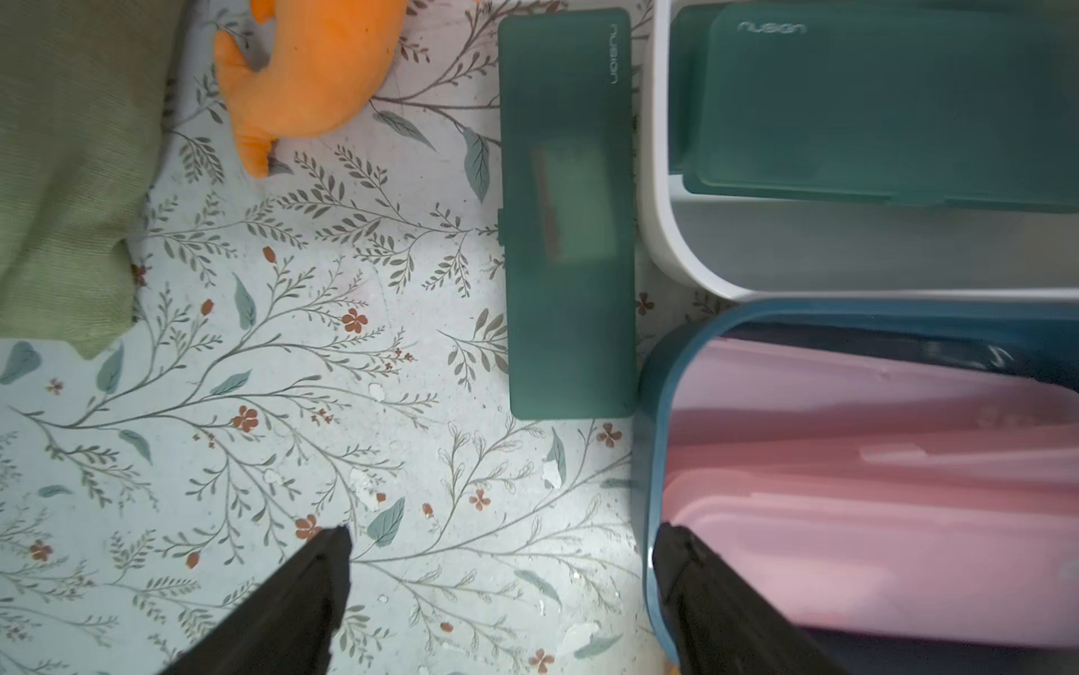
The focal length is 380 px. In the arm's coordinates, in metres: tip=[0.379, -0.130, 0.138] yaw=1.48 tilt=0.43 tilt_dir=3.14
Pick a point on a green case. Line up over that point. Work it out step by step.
Green case: pixel (563, 54)
Going straight down, the gripper lands at: (523, 416)
Offset right in the image ≈ 0.023 m
Offset up in the image ≈ 0.181 m
Image right, in the arm's axes = (cos(yaw), sin(yaw)) = (cos(1.48), sin(1.48)) = (0.091, 0.996)
Image up, in the arm's axes = (-sin(yaw), cos(yaw)) = (-0.996, 0.091)
Move = offset right * image right + offset up * image up = 0.023 * (0.091, 0.996) + 0.181 * (-0.996, 0.091) = (-0.178, 0.039) m
Goal = tip + move = (0.379, -0.130) + (-0.178, 0.039) = (0.201, -0.091) m
Distance to move = sqrt((-0.178)^2 + 0.039^2) = 0.182 m
Lined up to begin with (within 0.02 m)? 0.182 >= 0.02, so no
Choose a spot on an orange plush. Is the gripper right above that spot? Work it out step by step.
Orange plush: pixel (335, 45)
Going straight down, the gripper lands at: (523, 416)
Offset right in the image ≈ -0.086 m
Offset up in the image ≈ 0.175 m
Image right, in the arm's axes = (cos(yaw), sin(yaw)) = (cos(1.48), sin(1.48)) = (0.091, 0.996)
Image up, in the arm's axes = (-sin(yaw), cos(yaw)) = (-0.996, 0.091)
Move = offset right * image right + offset up * image up = -0.086 * (0.091, 0.996) + 0.175 * (-0.996, 0.091) = (-0.182, -0.070) m
Goal = tip + move = (0.379, -0.130) + (-0.182, -0.070) = (0.197, -0.200) m
Distance to move = sqrt((-0.182)^2 + (-0.070)^2) = 0.195 m
Lined up (within 0.02 m)? 0.195 >= 0.02, so no
